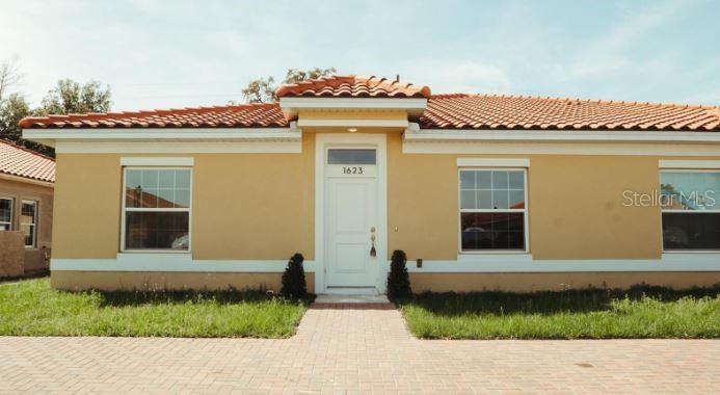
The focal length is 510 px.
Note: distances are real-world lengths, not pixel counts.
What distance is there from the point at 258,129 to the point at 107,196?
10.6 ft

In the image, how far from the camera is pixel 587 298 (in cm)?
876

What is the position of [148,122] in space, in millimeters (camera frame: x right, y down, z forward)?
(-4024, -1430, 9750)

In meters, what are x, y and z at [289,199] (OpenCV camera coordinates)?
(-1.35, 0.03, 9.78)

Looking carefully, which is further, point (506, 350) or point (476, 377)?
point (506, 350)

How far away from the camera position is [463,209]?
9.92 meters

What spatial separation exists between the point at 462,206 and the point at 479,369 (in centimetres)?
513

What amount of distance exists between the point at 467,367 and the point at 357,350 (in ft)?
4.14

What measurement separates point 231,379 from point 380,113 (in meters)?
5.75

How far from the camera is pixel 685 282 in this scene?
32.9ft

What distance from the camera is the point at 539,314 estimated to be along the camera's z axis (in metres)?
7.50

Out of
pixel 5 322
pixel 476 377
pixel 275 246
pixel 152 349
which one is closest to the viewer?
pixel 476 377

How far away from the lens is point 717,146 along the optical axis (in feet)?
33.4

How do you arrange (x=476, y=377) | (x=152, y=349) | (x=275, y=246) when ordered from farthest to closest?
(x=275, y=246), (x=152, y=349), (x=476, y=377)

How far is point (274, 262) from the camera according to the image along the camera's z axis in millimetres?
9695

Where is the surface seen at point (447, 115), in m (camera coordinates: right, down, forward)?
(1.87, -1.75, 11.03)

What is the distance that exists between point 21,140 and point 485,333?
3693 centimetres

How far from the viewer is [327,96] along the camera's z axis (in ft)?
29.8

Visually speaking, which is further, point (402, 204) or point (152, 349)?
point (402, 204)

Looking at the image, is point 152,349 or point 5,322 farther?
point 5,322

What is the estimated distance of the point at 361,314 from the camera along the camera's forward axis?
7.86 metres

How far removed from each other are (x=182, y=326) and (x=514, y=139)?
261 inches

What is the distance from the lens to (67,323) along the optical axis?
6859 millimetres
